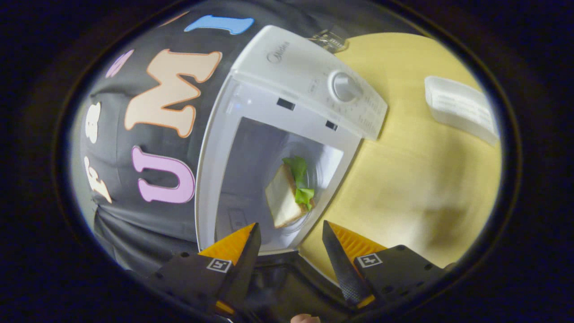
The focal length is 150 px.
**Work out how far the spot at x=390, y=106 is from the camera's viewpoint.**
Roughly 21.1 cm.

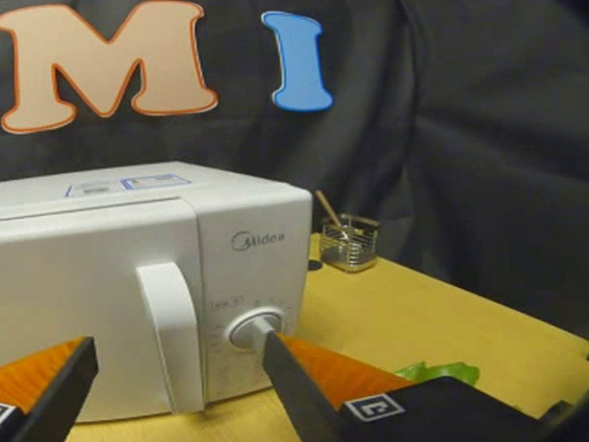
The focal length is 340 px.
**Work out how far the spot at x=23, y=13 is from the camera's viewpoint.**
Roughly 29.6 cm.

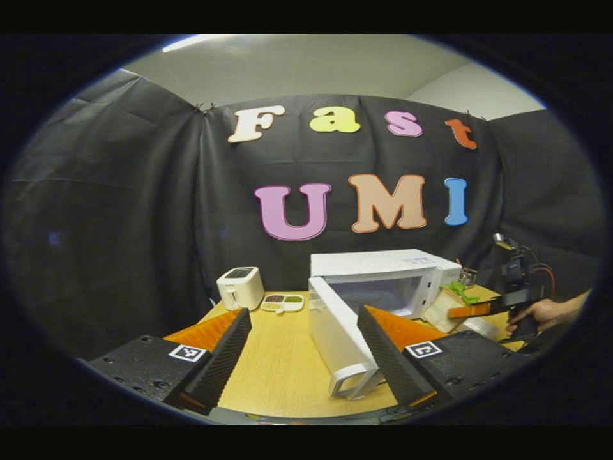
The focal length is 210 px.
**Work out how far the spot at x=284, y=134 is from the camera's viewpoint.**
Roughly 78.3 cm.

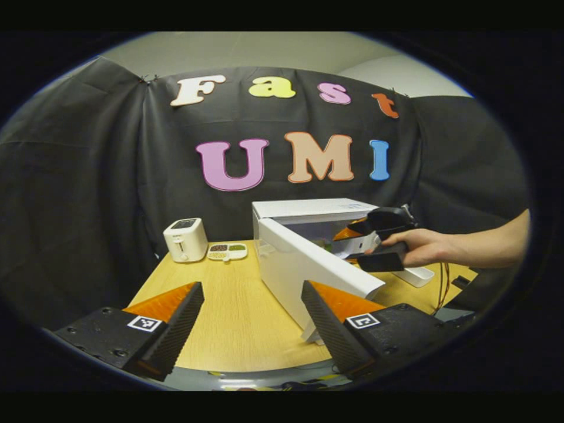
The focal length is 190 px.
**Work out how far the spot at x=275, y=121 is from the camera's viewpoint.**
Roughly 75.0 cm.

